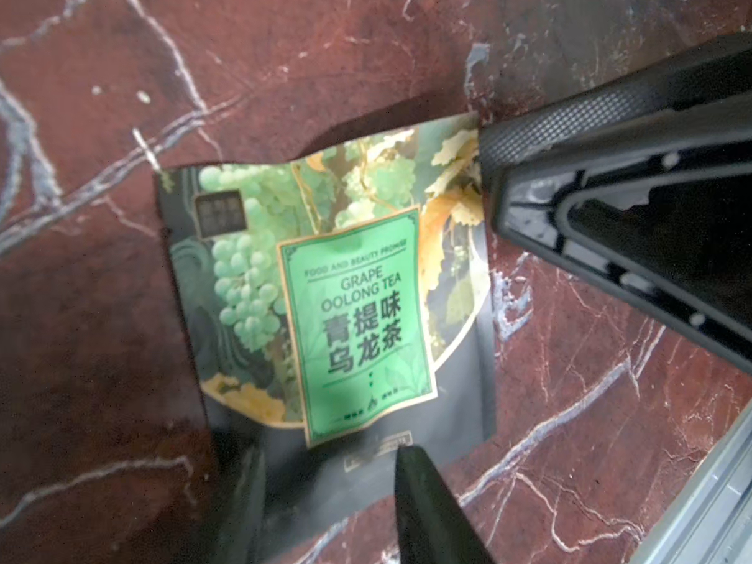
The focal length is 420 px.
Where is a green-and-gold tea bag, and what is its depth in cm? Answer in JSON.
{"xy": [333, 295], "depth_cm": 9.6}
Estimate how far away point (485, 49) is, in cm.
12.6
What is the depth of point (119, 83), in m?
0.080
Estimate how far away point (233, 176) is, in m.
0.089
